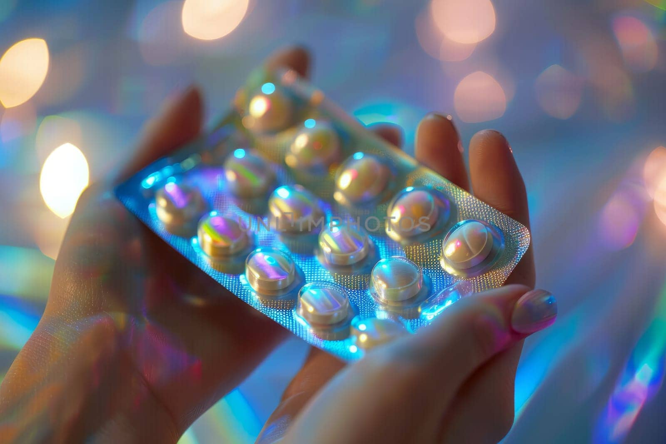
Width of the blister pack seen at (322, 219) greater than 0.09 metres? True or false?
false
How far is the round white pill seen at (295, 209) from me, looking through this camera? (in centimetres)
21.9
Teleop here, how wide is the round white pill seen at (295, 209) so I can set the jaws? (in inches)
0.4
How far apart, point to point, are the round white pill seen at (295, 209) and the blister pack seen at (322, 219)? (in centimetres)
0.7
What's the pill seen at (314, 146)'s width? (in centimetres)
1.1
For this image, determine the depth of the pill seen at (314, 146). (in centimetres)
22.5
